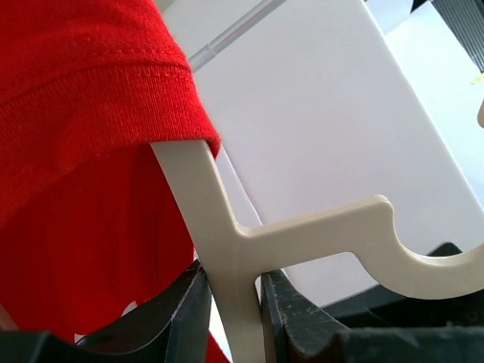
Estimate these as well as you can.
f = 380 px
> Horizontal alignment with the t-shirt near 62,81 requires moving which way, left or right?
A) right B) left
B
> What's the distance from my viewpoint to the t-shirt near 62,81?
A) 69 millimetres B) 112 millimetres C) 296 millimetres D) 182 millimetres
B
